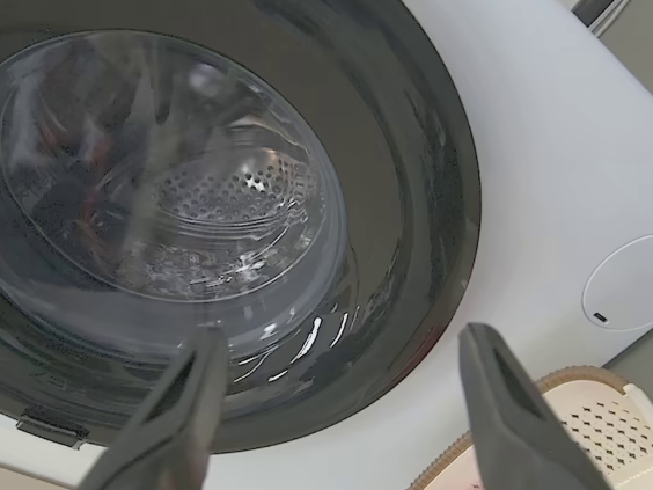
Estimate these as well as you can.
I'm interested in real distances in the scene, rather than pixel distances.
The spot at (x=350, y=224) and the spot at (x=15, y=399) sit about 343 mm from each other.
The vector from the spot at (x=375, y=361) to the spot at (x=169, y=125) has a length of 264 mm.
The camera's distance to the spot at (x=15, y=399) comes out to 508 mm.
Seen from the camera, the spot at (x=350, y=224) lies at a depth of 429 mm.
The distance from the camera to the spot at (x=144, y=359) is 532 mm.
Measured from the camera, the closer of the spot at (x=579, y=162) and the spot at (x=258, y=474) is the spot at (x=579, y=162).
